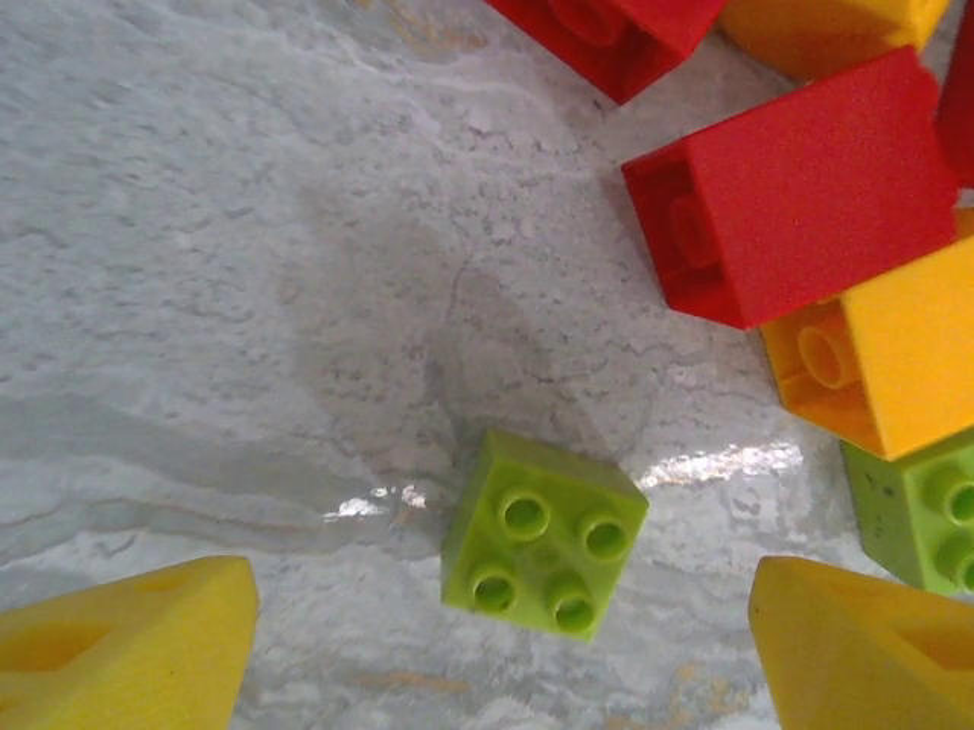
Prompt: If a level laser beam moves downward across the image from its top, which of the green lego located at (x=539, y=540) or the orange-yellow plastic lego brick located at (x=871, y=364) does it cross first?
Response: the orange-yellow plastic lego brick

Prompt: From the camera's view, is it untrue that the green lego located at (x=539, y=540) is not to the right of the orange-yellow plastic lego brick located at (x=871, y=364)?
Response: no

Prompt: With x increasing rightward in the image, would sorting the list [the green lego located at (x=539, y=540), the orange-yellow plastic lego brick located at (x=871, y=364)] by descending x leave it unchanged?
Response: no

